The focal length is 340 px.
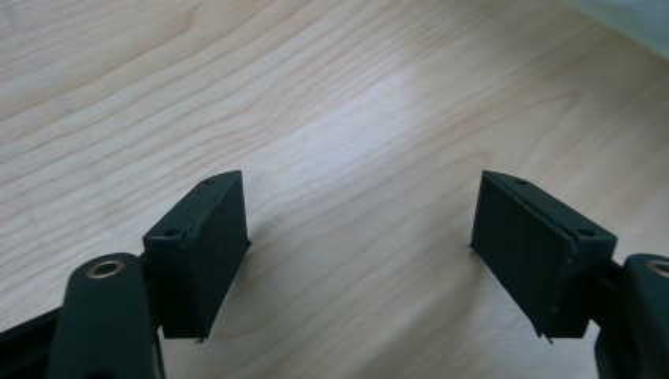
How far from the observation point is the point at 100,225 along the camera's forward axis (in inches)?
4.29

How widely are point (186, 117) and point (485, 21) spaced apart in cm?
13.3

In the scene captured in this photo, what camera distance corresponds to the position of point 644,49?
14.4 cm

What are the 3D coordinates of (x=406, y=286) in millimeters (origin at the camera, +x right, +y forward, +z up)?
(21, 101, -29)

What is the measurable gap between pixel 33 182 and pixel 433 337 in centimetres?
13.8

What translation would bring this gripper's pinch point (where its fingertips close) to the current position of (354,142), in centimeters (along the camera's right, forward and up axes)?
(-0.3, 0.9, 2.4)

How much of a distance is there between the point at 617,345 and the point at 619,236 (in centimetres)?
6.4

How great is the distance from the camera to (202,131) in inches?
4.91

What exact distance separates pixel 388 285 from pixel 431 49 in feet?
0.328

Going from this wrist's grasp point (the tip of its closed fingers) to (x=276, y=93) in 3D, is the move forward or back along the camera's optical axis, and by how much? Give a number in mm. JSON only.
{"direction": "forward", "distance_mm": 19}

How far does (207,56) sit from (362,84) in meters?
0.065

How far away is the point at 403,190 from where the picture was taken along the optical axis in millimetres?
115

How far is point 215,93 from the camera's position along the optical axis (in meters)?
0.133

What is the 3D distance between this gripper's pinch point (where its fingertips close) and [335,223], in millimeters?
11

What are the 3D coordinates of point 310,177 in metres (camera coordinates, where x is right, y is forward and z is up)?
(-0.008, 0.117, 0.004)

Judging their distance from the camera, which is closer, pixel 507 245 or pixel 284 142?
pixel 507 245

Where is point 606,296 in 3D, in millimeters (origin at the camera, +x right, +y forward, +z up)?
(50, 63, -20)

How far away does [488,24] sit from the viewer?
15.0cm

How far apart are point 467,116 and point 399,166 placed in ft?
0.115

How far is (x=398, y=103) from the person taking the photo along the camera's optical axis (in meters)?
0.131

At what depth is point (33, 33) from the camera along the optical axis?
14.7 centimetres

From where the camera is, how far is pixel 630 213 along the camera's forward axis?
112 millimetres

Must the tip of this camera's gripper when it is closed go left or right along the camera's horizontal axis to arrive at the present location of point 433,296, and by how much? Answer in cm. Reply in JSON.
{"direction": "right", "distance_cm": 1.9}

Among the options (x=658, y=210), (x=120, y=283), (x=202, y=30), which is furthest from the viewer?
(x=202, y=30)

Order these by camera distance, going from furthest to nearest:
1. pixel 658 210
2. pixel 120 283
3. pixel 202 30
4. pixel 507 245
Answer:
1. pixel 202 30
2. pixel 658 210
3. pixel 507 245
4. pixel 120 283

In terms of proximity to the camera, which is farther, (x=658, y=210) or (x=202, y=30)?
(x=202, y=30)

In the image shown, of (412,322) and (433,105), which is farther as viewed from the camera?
(433,105)
